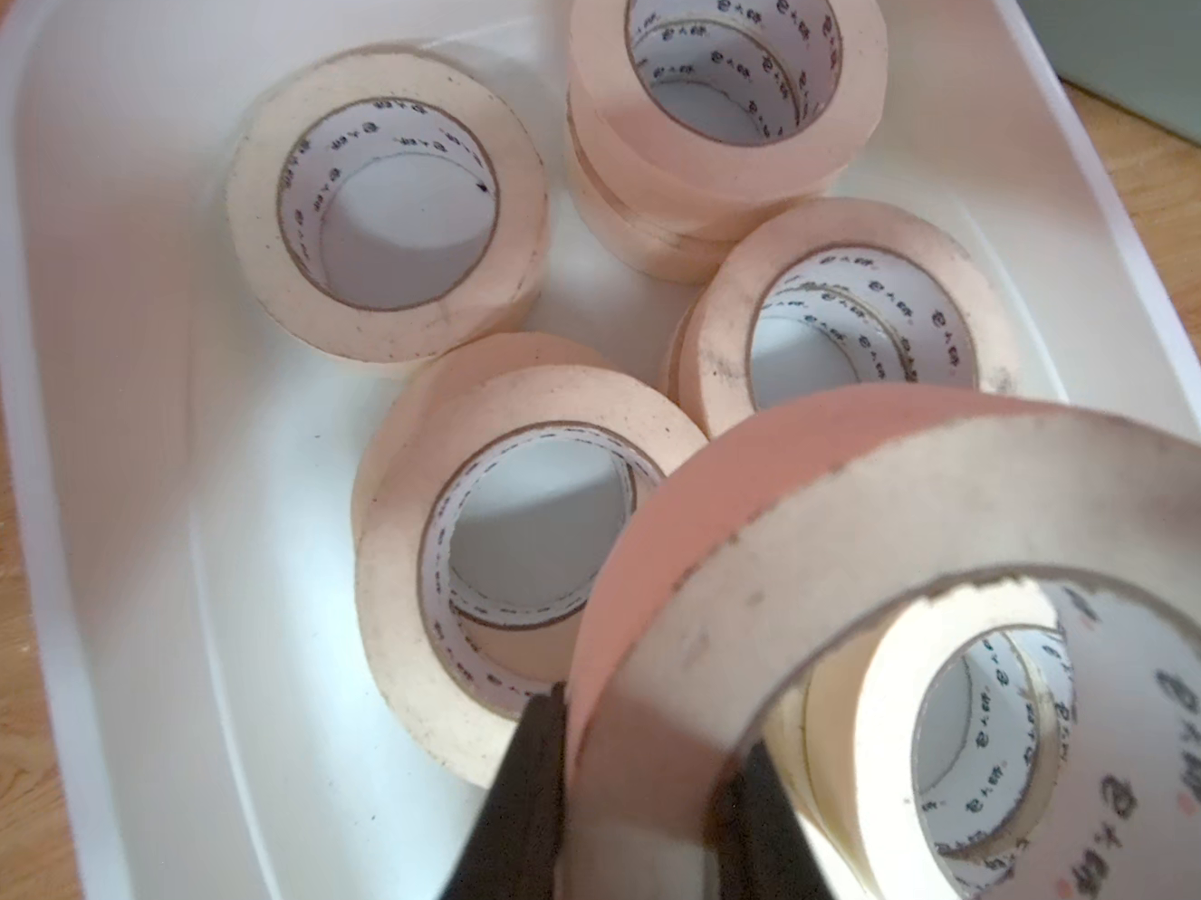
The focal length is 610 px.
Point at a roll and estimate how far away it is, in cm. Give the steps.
Location: (372, 107)
Edge pixels: (243, 270), (531, 144)
Apparent span = sqrt((531 - 243)^2 + (270 - 144)^2) = 314 px
Physical span ≈ 11.2 cm
Depth = focal length * physical span / apparent span = 610 * 11.2 / 314 = 21.8 cm
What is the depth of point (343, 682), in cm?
22.7
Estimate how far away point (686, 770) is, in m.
0.07
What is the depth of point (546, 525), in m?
0.24
